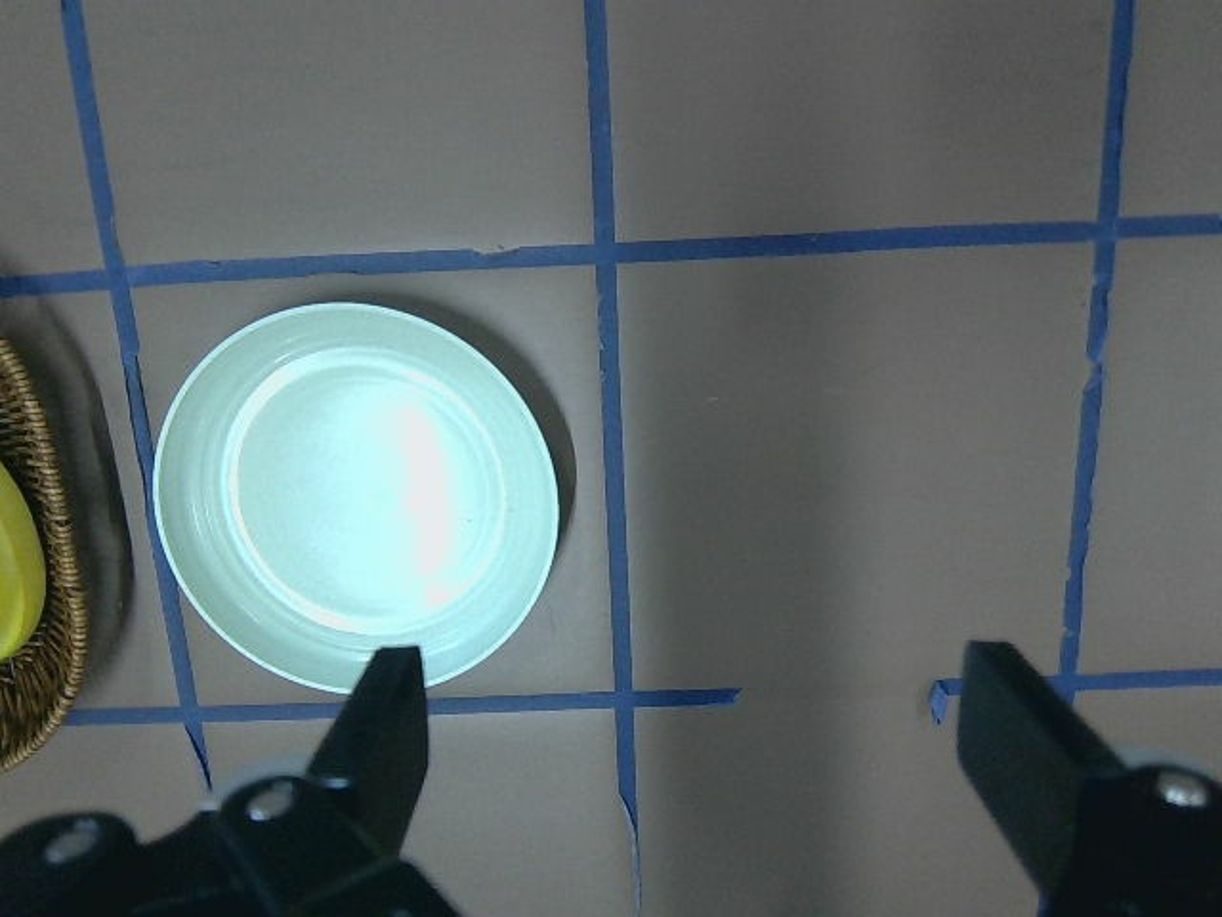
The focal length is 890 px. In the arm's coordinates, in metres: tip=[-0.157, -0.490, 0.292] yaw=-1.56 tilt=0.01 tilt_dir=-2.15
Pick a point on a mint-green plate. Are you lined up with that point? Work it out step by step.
Mint-green plate: pixel (354, 476)
Spot straight below the gripper: (658, 408)
Offset right in the image: about -0.154 m
Offset up in the image: about -0.031 m
Image right, in the arm's axes = (cos(yaw), sin(yaw)) = (cos(-1.56), sin(-1.56)) = (0.011, -1.000)
Image up, in the arm's axes = (-sin(yaw), cos(yaw)) = (1.000, 0.011)
Move = offset right * image right + offset up * image up = -0.154 * (0.011, -1.000) + (-0.031) * (1.000, 0.011) = (-0.033, 0.154) m
Target = tip + move = (-0.157, -0.490) + (-0.033, 0.154) = (-0.190, -0.336) m
Distance to move = sqrt((-0.033)^2 + 0.154^2) = 0.157 m
Lined up (within 0.02 m)? 0.157 >= 0.02, so no
